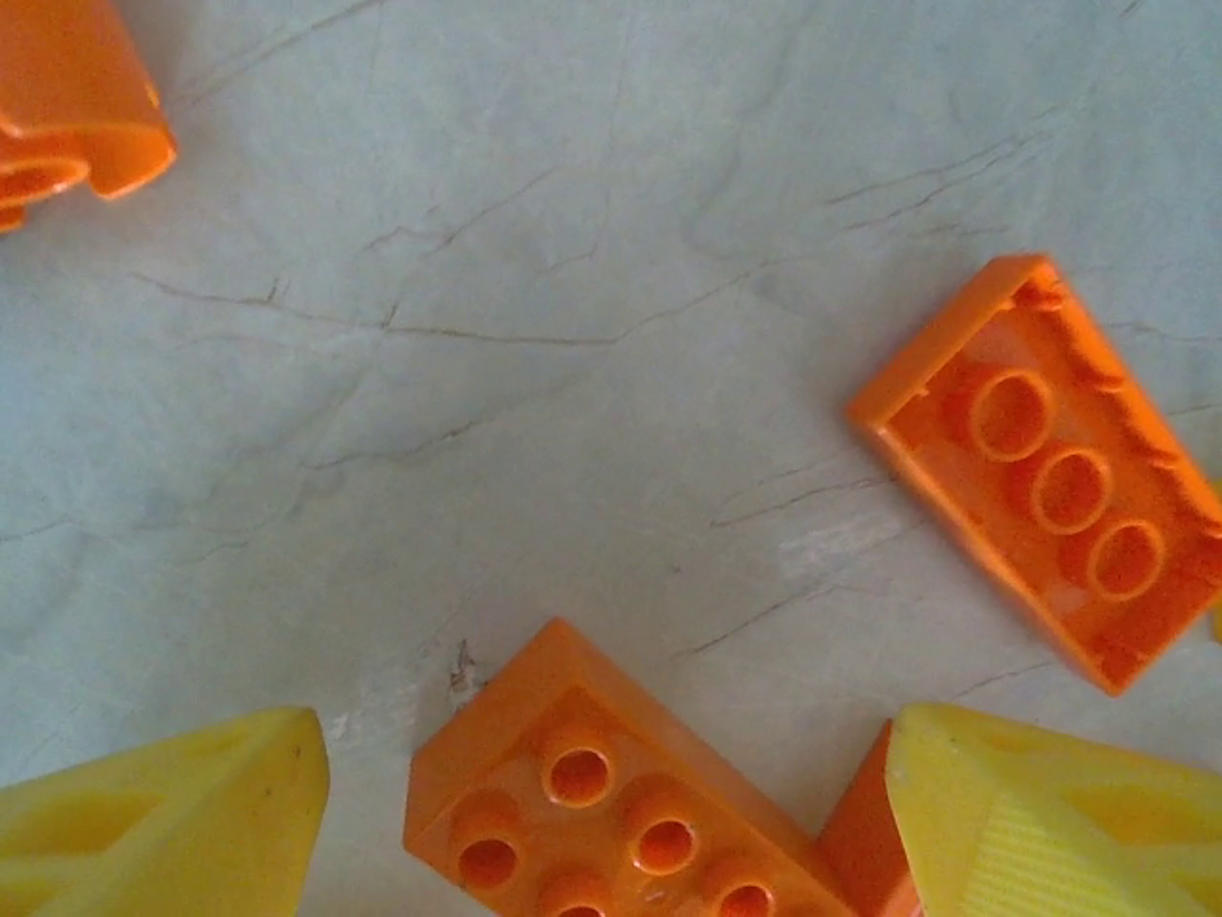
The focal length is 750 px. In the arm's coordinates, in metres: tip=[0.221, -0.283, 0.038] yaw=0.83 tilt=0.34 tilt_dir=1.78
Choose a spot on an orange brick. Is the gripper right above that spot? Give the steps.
Orange brick: at (611, 805)
Spot straight below the gripper: (603, 737)
Offset right in the picture ≈ 0.001 m
Offset up in the picture ≈ -0.010 m
Picture right, in the arm's axes = (cos(yaw), sin(yaw)) = (cos(0.83), sin(0.83)) = (0.675, 0.738)
Picture up, in the arm's axes = (-sin(yaw), cos(yaw)) = (-0.738, 0.675)
Move = offset right · picture right + offset up · picture up = 0.001 · (0.675, 0.738) + (-0.010) · (-0.738, 0.675) = (0.008, -0.006) m
Goal = tip + move = (0.221, -0.283) + (0.008, -0.006) = (0.229, -0.289) m
Length of the move = √(0.008² + (-0.006)²) = 0.010 m
Lined up (within 0.02 m)? 0.010 < 0.02, so yes
